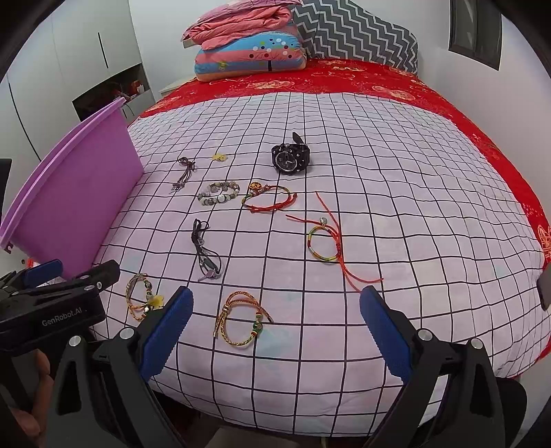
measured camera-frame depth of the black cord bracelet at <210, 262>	257 mm
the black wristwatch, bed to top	42 mm
